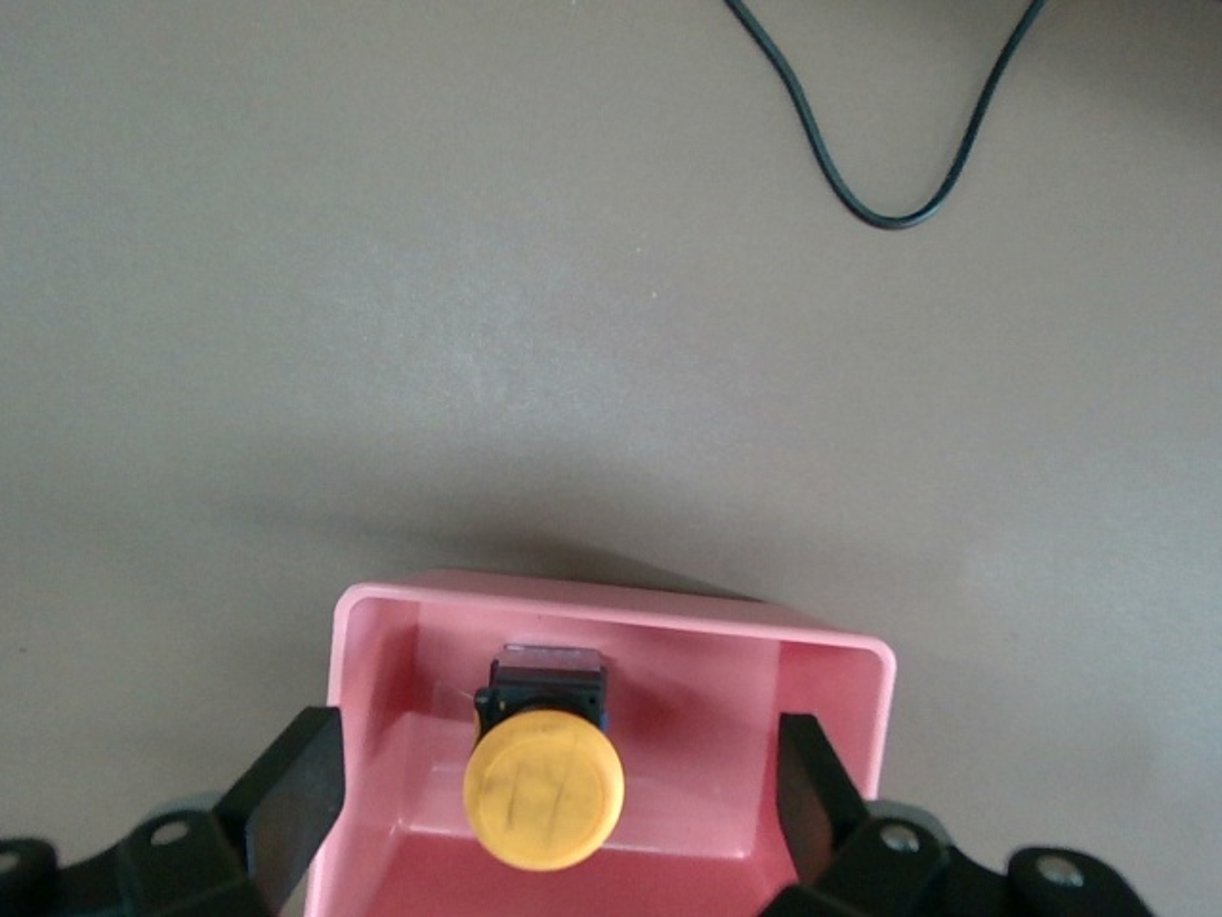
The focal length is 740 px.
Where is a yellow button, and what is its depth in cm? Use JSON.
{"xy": [545, 774], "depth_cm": 17.4}
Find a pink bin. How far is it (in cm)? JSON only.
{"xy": [707, 669], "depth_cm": 25.8}
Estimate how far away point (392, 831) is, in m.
0.240
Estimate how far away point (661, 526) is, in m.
0.258
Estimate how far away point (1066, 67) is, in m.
0.264
